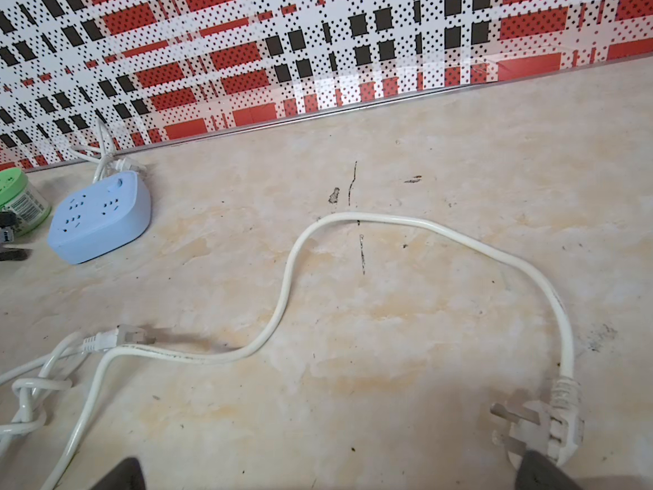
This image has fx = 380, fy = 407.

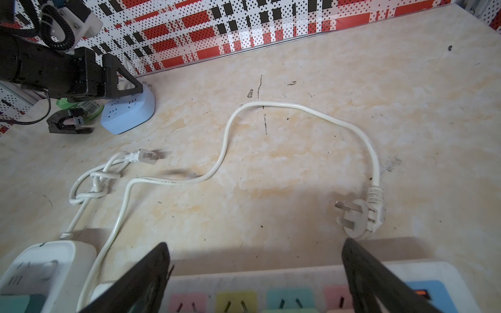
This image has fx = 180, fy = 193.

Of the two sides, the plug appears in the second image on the left.
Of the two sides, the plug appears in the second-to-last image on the right.
